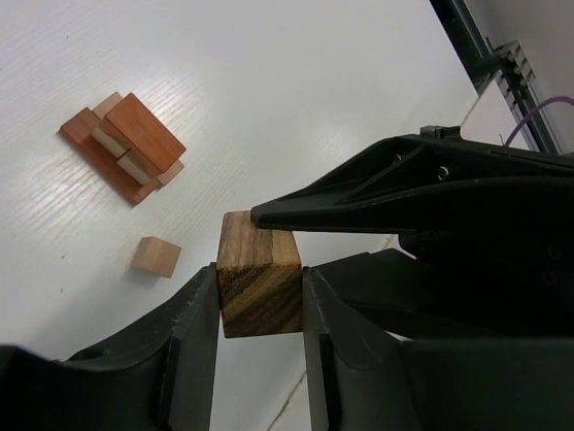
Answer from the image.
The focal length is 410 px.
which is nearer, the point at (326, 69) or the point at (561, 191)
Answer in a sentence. That would be the point at (561, 191).
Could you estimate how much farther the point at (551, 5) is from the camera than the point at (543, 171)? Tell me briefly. 63.0 centimetres.
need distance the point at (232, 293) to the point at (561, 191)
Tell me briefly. Around 10.5 centimetres, point to point.
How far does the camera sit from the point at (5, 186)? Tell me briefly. Estimated at 31.4 centimetres.
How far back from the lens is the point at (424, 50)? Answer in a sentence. The camera is 64.7 centimetres from the point at (424, 50).
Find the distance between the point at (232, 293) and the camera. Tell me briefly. Somewhere near 13.8 centimetres.
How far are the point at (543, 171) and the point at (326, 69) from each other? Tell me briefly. Around 43.0 centimetres, point to point.
